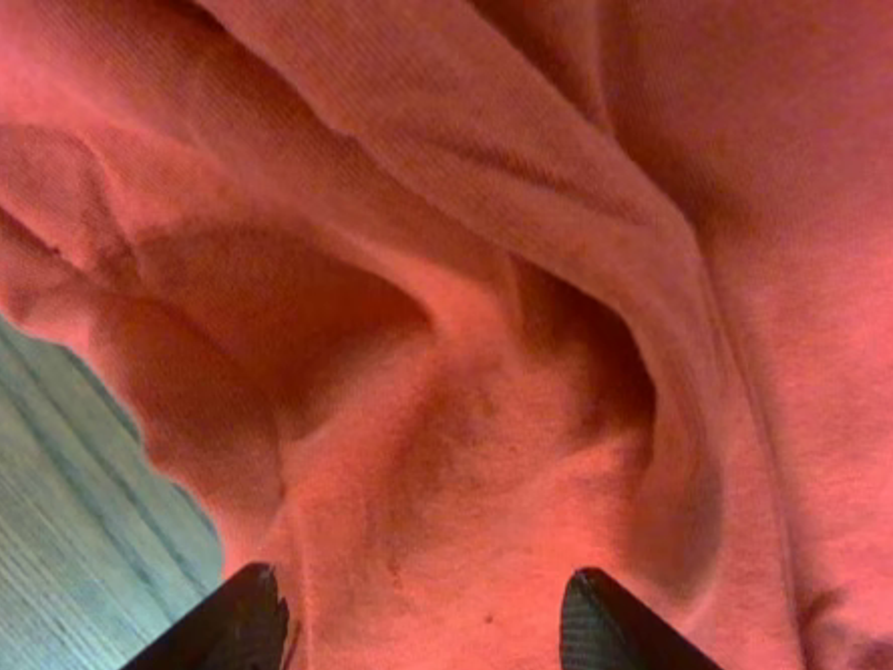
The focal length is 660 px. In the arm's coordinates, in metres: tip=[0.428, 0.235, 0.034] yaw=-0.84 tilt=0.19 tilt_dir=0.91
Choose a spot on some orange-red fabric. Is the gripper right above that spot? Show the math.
Orange-red fabric: at (550, 288)
Where the gripper would land: (427, 486)
Error right in the image ≈ 0.022 m
Error up in the image ≈ 0.041 m
Image right, in the arm's axes = (cos(yaw), sin(yaw)) = (cos(-0.84), sin(-0.84)) = (0.667, -0.745)
Image up, in the arm's axes = (-sin(yaw), cos(yaw)) = (0.745, 0.667)
Move = error right · image right + error up · image up = 0.022 · (0.667, -0.745) + 0.041 · (0.745, 0.667) = (0.045, 0.011) m
Target = tip + move = (0.428, 0.235) + (0.045, 0.011) = (0.473, 0.246) m
Length of the move = √(0.045² + 0.011²) = 0.046 m
Lined up (within 0.02 m)? 0.046 ≥ 0.02, so no
